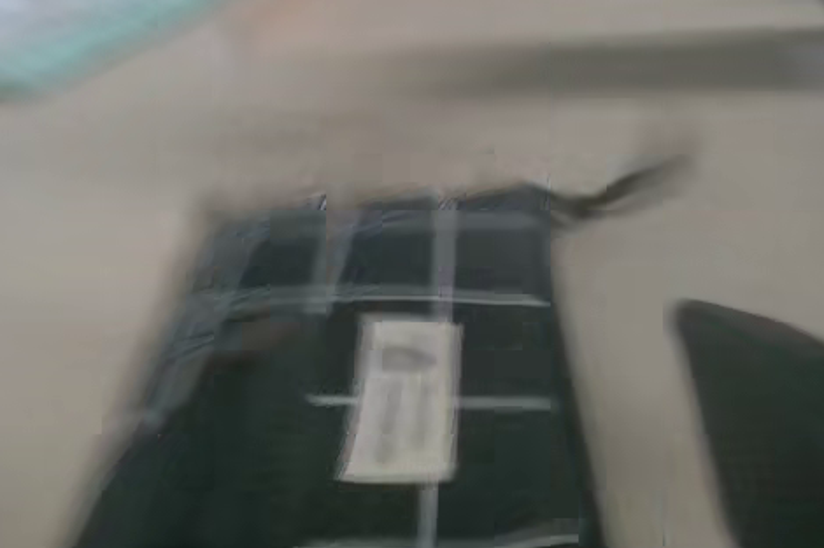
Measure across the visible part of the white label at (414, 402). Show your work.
True size ≈ 2.5 cm
Edges: (358, 399), (452, 404)
Size in the image = √((452 - 358)² + (404 - 399)²) = 94 px
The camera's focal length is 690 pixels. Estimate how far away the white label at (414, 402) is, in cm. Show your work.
Distance from the camera = focal length · true size / size in the image = 690 · 2.5 / 94 = 18.4 cm
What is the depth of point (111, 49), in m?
0.535
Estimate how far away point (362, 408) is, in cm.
17.9
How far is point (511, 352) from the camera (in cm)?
19.1
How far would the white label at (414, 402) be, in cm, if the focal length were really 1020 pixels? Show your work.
Distance from the camera = focal length · true size / size in the image = 1020 · 2.5 / 94 = 27.1 cm
